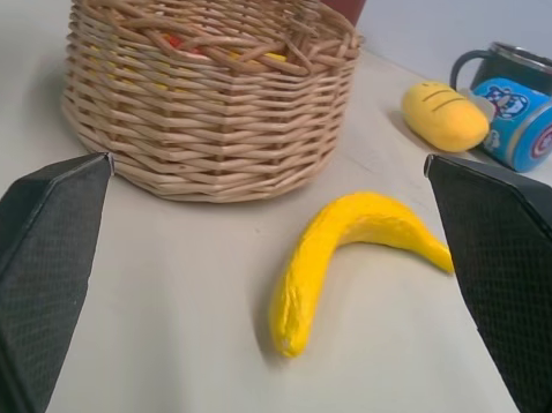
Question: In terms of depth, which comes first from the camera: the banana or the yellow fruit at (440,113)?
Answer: banana

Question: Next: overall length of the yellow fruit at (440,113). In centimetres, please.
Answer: 8.5

